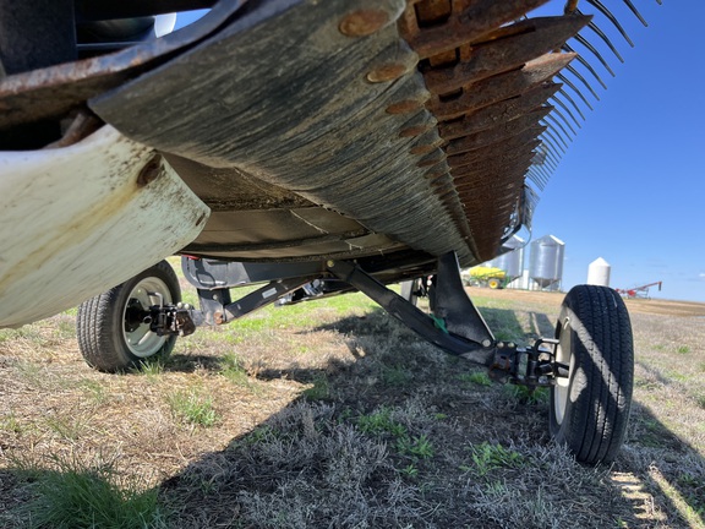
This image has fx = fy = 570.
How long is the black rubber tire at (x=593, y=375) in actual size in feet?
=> 2.2 ft
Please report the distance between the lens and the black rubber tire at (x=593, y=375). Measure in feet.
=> 7.0 ft
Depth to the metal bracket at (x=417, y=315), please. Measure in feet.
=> 8.4 ft
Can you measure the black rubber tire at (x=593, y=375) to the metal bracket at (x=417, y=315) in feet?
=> 2.5 ft
